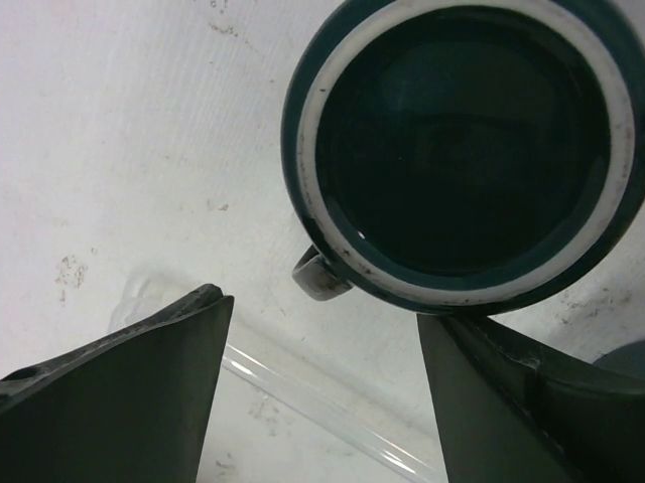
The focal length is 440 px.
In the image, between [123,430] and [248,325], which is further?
[248,325]

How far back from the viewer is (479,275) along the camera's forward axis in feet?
0.356

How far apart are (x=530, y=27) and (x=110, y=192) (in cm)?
21.0

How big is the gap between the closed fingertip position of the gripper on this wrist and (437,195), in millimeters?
60

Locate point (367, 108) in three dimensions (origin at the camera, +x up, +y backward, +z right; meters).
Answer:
(0.031, -0.101, 0.010)

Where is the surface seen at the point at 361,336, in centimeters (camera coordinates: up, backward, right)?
(-4.8, -21.9, 2.0)

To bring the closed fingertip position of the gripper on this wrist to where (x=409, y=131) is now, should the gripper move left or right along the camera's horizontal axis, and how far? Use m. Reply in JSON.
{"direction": "right", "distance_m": 0.021}

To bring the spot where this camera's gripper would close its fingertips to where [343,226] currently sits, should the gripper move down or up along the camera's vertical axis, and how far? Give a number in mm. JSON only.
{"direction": "up", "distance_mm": 22}

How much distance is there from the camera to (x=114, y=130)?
214 mm

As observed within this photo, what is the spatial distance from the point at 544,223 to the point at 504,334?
2.9 cm

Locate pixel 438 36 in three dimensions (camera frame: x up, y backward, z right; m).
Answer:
(0.044, -0.093, 0.025)

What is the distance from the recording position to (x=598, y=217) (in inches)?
3.83

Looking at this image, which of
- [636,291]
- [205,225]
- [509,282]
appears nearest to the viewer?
[509,282]

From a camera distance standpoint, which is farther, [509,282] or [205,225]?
[205,225]

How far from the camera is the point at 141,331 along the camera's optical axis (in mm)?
98

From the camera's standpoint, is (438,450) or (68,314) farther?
(68,314)

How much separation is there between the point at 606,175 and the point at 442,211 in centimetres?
3.6

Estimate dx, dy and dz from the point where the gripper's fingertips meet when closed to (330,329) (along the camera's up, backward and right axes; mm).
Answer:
(-27, -74, 4)

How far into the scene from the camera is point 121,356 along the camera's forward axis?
0.275 feet

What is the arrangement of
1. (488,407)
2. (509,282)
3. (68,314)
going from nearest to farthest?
(488,407) < (509,282) < (68,314)

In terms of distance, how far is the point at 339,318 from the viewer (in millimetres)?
219

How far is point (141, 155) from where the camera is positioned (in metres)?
0.215

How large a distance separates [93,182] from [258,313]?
0.363 feet

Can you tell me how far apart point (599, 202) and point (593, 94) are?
0.024 meters

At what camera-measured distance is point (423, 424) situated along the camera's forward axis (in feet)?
0.752

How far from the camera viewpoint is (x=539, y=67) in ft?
0.299

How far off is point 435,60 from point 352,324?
0.484 feet
